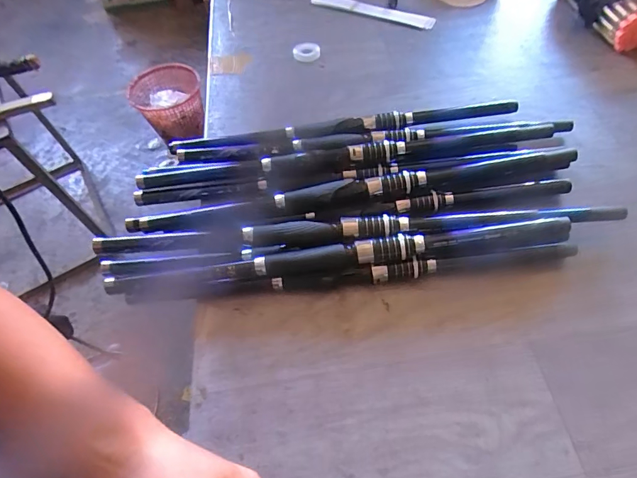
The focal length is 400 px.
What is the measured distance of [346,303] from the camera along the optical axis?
18.25 inches

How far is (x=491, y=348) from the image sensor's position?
417 millimetres

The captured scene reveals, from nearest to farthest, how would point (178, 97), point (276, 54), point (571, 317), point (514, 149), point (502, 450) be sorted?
point (502, 450) < point (571, 317) < point (514, 149) < point (276, 54) < point (178, 97)

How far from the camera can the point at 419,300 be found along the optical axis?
0.453 metres

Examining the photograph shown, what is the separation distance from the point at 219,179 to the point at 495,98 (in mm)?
449

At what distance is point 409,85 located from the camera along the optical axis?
2.106ft

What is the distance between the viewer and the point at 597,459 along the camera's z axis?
354mm

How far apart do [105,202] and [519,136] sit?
1.557m

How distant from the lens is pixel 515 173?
507mm

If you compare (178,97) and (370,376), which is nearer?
(370,376)

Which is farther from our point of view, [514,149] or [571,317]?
[514,149]

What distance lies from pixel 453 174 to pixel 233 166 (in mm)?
295

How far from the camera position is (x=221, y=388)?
42.3 centimetres

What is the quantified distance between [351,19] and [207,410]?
735mm

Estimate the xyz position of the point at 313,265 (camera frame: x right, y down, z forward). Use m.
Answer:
(-0.005, 0.030, 0.456)

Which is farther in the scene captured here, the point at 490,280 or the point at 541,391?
the point at 490,280

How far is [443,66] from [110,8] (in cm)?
216.7

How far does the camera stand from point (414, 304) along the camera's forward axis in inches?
17.81

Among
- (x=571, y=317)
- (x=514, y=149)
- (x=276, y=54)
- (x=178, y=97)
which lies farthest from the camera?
(x=178, y=97)

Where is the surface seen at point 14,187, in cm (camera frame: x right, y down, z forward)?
(-113.8, -19.3, 158.7)

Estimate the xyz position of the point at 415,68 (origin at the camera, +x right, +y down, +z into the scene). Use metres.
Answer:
(0.163, -0.284, 0.664)

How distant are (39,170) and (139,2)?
142.0 cm

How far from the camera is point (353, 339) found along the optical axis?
0.441m
